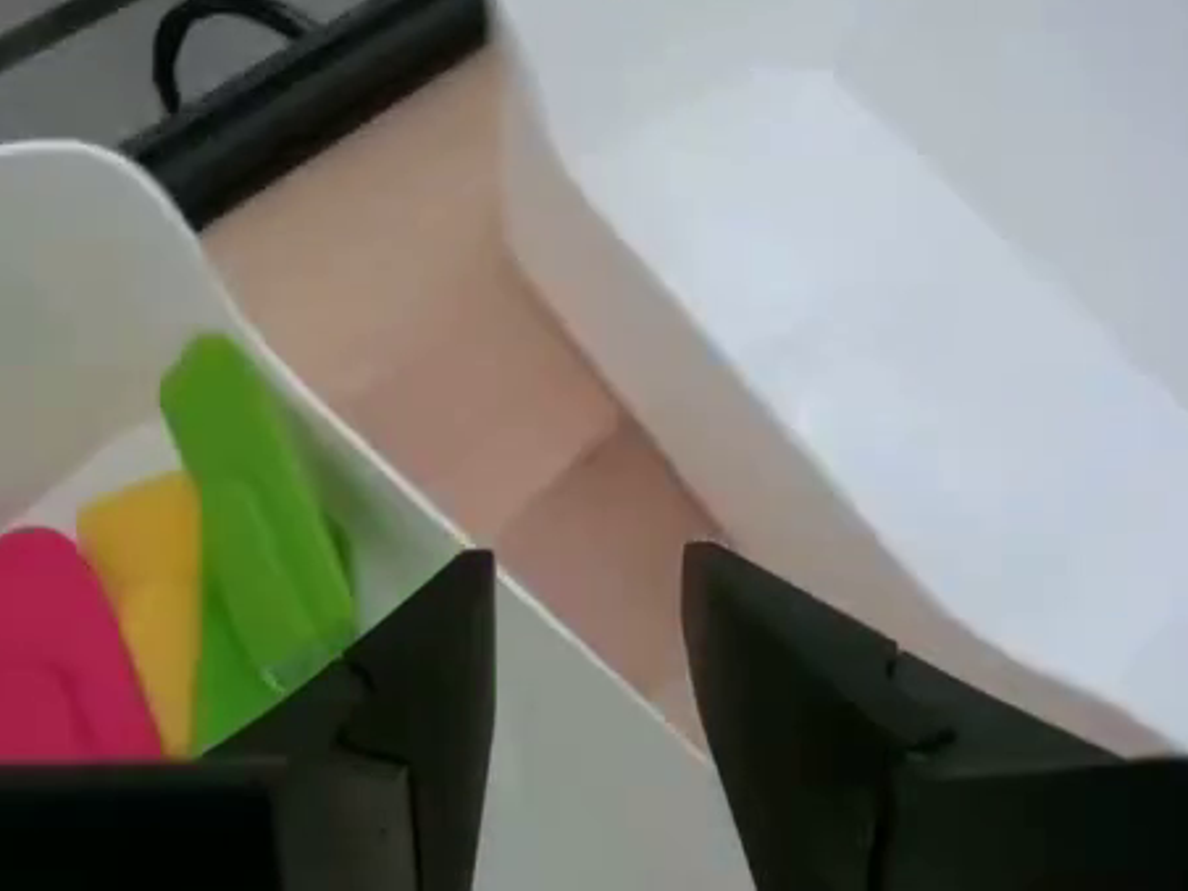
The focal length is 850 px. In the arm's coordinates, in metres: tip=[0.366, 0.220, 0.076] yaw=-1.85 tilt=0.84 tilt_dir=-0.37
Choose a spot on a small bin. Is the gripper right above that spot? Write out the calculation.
Small bin: pixel (51, 287)
Going straight down, the gripper lands at: (522, 682)
Error right in the image: about -0.087 m
Error up in the image: about 0.055 m
Image right, in the arm's axes = (cos(yaw), sin(yaw)) = (cos(-1.85), sin(-1.85)) = (-0.276, -0.961)
Image up, in the arm's axes = (-sin(yaw), cos(yaw)) = (0.961, -0.276)
Move = error right * image right + error up * image up = -0.087 * (-0.276, -0.961) + 0.055 * (0.961, -0.276) = (0.077, 0.068) m
New position = tip + move = (0.366, 0.220) + (0.077, 0.068) = (0.443, 0.288) m
Length of the move = sqrt(0.077^2 + 0.068^2) = 0.103 m
Lined up (within 0.02 m)? 0.103 >= 0.02, so no
